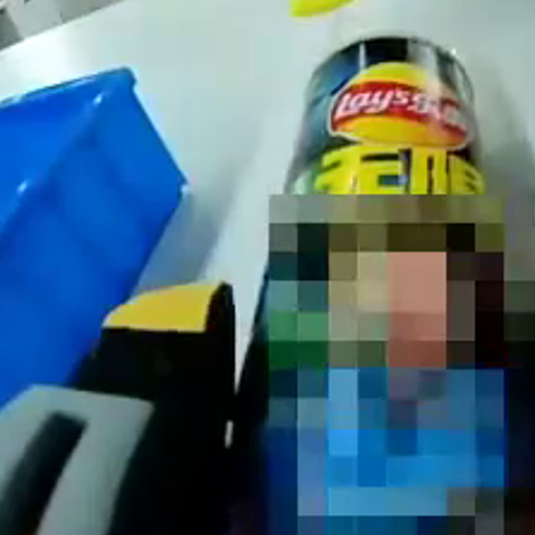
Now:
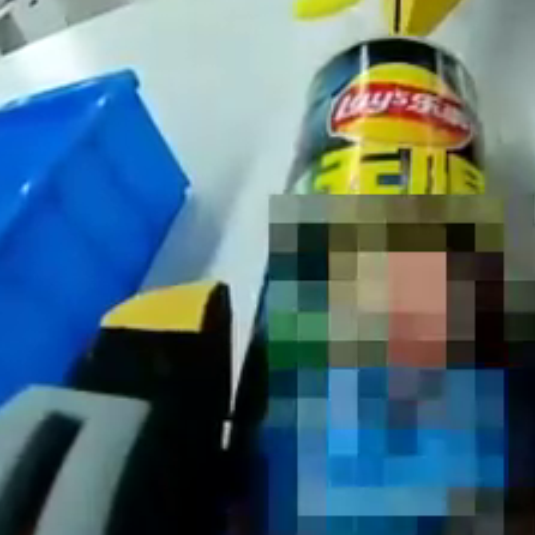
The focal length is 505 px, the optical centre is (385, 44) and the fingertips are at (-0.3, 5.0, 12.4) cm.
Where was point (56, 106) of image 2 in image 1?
[51, 104]
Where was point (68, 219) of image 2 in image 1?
[64, 218]
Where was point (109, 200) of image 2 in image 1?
[106, 199]
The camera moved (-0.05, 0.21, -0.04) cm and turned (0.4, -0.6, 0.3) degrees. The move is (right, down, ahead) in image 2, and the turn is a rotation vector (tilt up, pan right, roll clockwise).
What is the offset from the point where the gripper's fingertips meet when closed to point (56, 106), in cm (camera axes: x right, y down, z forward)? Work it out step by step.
In image 1: (51, 104)
Lens distortion: too large to triangulate
Depth: about 23.2 cm
Right of the camera: about -18.0 cm
Down from the camera: about 3.4 cm
Offset = (right, down, depth) - fingertips = (-18.0, 3.4, 23.2) - (-0.3, 5.0, 12.4) = (-17.7, -1.6, 10.8) cm
Between the fingers? no
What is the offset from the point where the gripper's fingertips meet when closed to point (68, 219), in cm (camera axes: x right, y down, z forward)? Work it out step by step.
In image 1: (64, 218)
Lens distortion: too large to triangulate
Depth: about 16.7 cm
Right of the camera: about -12.9 cm
Down from the camera: about 7.1 cm
Offset = (right, down, depth) - fingertips = (-12.9, 7.1, 16.7) - (-0.3, 5.0, 12.4) = (-12.6, 2.1, 4.3) cm
Between the fingers? no
